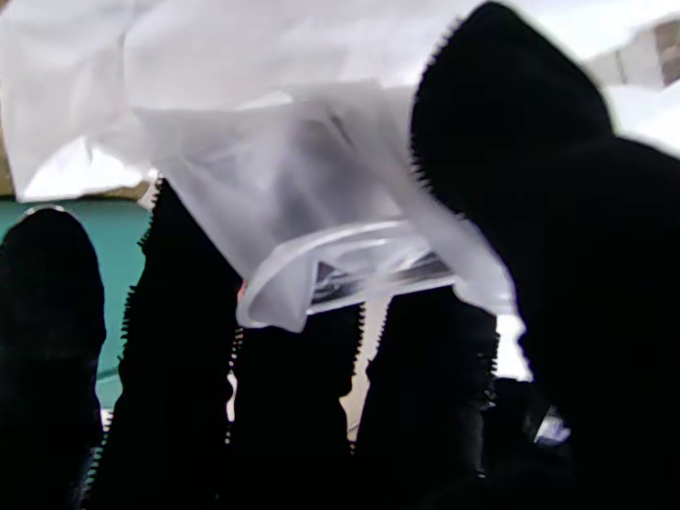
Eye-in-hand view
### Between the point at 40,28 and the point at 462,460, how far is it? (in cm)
11.6 centimeters

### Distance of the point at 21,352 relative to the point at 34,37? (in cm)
6.2 centimeters

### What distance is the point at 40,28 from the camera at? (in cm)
8.9 centimeters

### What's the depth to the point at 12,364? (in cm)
8.9 centimeters

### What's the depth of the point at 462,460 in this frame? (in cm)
9.9 centimeters

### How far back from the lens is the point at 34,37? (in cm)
9.0 centimeters

